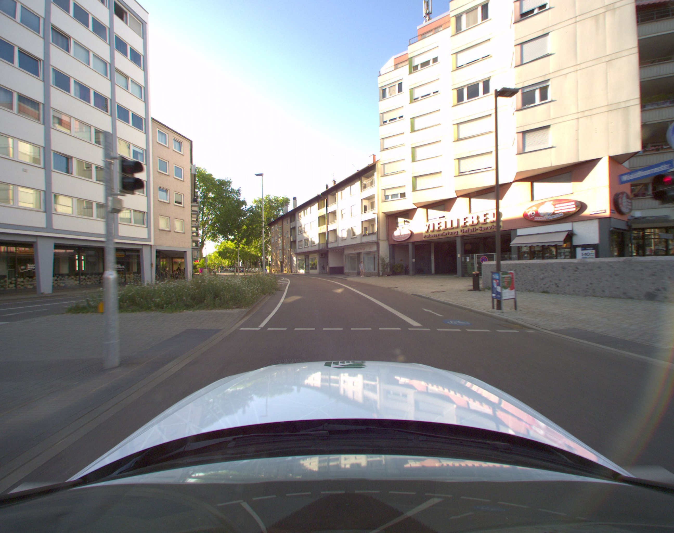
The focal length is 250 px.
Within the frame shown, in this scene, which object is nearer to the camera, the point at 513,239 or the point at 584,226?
the point at 584,226

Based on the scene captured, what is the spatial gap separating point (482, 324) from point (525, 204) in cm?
1445

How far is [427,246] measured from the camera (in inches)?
1166

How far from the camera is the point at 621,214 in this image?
14.9 m

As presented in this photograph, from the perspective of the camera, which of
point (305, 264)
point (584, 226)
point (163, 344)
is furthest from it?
point (305, 264)

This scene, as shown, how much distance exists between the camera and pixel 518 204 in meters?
17.8

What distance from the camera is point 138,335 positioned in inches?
253

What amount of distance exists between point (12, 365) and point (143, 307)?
4.17 m

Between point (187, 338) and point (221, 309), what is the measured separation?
2318 millimetres

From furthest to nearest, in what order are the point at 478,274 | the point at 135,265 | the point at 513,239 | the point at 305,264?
the point at 305,264, the point at 135,265, the point at 513,239, the point at 478,274

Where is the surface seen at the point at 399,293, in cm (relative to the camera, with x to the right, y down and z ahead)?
(341, 165, 1494)

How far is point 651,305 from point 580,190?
9.83m

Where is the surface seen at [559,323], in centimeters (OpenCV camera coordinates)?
(586, 156, 678)

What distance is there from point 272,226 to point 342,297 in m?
58.0

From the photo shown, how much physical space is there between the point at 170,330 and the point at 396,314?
6.75 m

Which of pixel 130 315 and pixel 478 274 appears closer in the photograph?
pixel 130 315

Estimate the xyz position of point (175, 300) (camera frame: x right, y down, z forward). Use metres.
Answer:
(-6.03, 1.26, 9.16)

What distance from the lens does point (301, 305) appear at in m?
10.4

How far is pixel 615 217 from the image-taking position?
1447 cm

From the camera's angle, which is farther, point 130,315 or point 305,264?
point 305,264

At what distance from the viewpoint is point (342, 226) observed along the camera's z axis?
118 ft

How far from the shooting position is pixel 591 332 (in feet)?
19.5

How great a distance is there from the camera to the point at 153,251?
78.1ft
